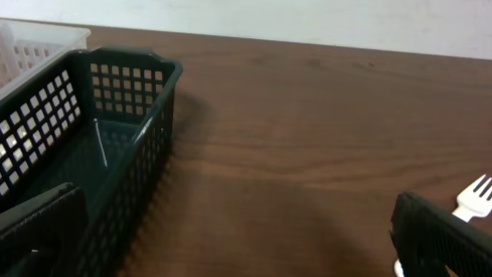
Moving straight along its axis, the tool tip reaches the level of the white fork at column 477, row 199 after 17.0 centimeters.
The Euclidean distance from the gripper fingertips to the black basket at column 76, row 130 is 32.1 centimeters.
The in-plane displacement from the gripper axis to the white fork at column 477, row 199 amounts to 23.0 centimeters right and 15.0 centimeters down.
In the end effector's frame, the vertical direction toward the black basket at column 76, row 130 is down.
